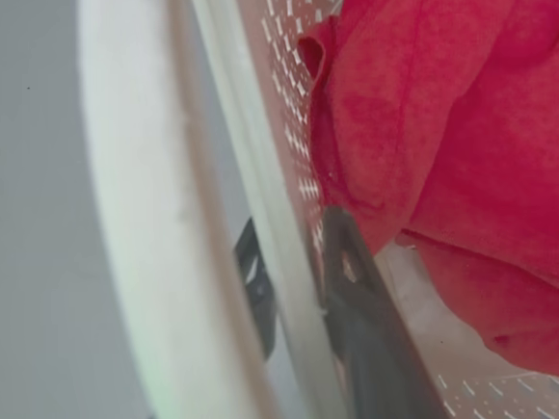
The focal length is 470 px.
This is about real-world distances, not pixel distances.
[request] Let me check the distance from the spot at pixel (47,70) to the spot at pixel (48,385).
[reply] Roughly 328 millimeters.
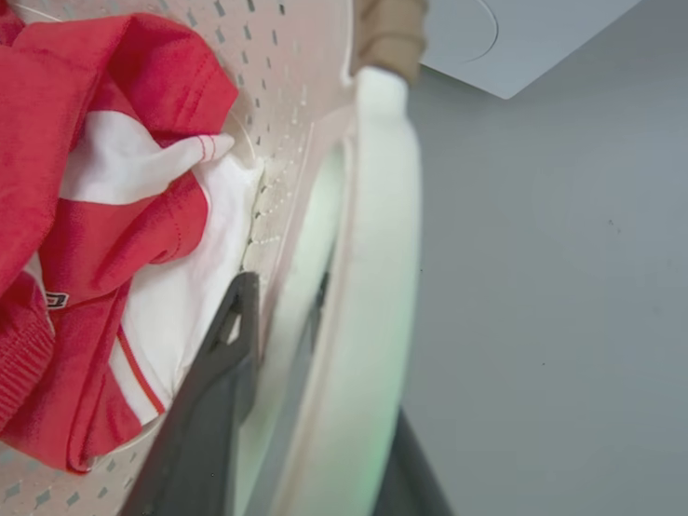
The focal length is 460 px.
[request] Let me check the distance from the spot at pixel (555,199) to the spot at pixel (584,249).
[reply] Roughly 55 millimeters.
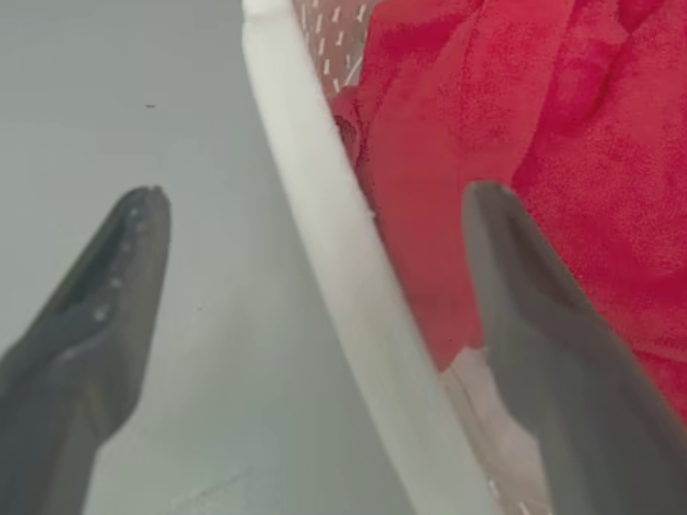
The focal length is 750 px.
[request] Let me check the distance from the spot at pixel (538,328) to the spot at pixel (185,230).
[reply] Roughly 229 millimeters.
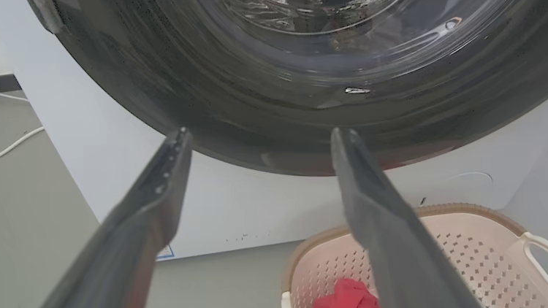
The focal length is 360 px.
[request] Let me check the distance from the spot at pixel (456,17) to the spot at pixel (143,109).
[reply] Roughly 299 millimeters.
